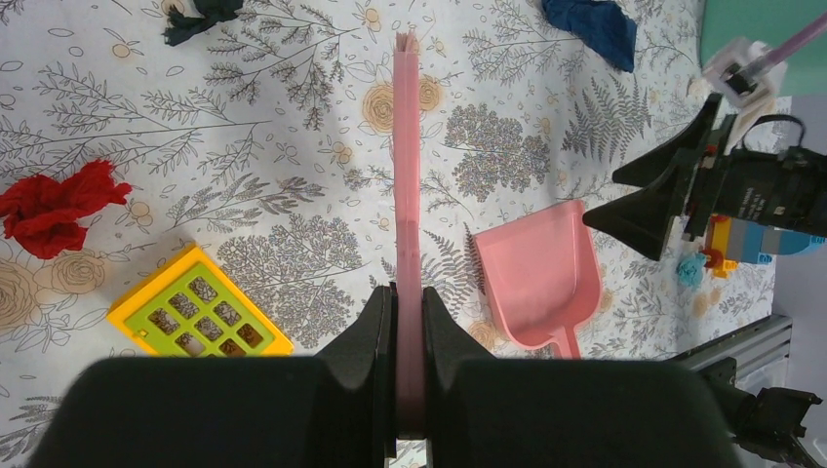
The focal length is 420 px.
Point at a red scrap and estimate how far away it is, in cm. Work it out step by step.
Pixel: (54, 210)
Endpoints: (60, 181), (77, 249)
Apparent size = √((77 - 60)² + (249 - 181)²) = 70 px
True size ≈ 4.2 cm
Depth = focal length × true size / apparent size = 420 × 4.2 / 70 = 25.2 cm
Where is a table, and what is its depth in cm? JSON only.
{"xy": [366, 210], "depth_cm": 34.6}
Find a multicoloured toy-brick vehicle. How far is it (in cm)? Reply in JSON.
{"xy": [751, 239], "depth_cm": 56.4}
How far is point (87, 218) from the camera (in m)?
0.26
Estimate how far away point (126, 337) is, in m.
0.28
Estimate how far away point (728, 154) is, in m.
0.32
